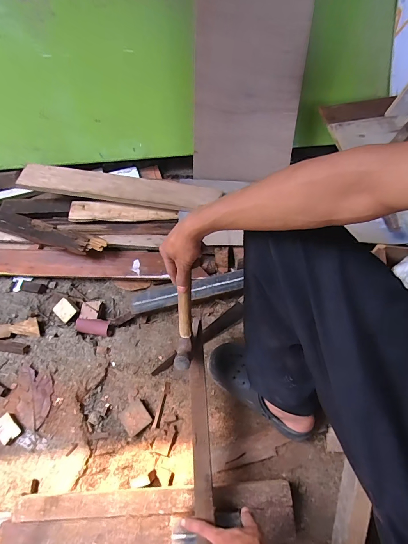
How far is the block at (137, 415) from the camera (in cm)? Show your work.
Endpoints: (128, 403), (144, 429)
Physical size ~ 7.1 cm
Apparent size = sqrt((144 - 128)**2 + (429 - 403)**2) = 31 px
Focal length ~ 310 px
Distance = focal length * physical size / apparent size = 310 * 7.1 / 31 = 71.0 cm
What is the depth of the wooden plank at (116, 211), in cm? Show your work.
Endpoints: (69, 212), (178, 213)
Physical size ~ 34.3 cm
Apparent size = sqrt((178 - 69)**2 + (213 - 212)**2) = 109 px
Distance = focal length * physical size / apparent size = 310 * 34.3 / 109 = 97.6 cm
